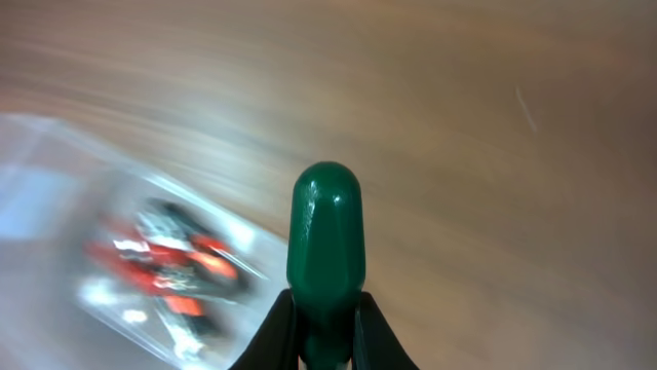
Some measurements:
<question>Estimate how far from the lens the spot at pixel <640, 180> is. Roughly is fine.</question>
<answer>304 mm</answer>
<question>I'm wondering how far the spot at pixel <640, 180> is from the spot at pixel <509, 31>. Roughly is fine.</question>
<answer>195 mm</answer>
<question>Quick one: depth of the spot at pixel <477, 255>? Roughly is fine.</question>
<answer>314 mm</answer>
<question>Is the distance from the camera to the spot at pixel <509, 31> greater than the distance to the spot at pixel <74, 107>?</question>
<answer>no</answer>
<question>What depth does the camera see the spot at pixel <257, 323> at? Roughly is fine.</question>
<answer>337 mm</answer>
